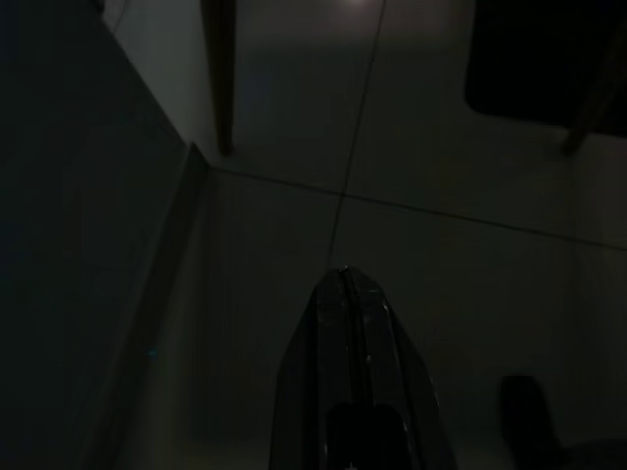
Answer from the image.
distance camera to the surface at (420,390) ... 70 millimeters
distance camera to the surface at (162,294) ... 683 millimeters
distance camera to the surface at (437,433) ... 65 millimeters
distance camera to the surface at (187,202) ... 693 millimeters
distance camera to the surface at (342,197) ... 741 millimeters
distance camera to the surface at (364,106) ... 786 millimeters
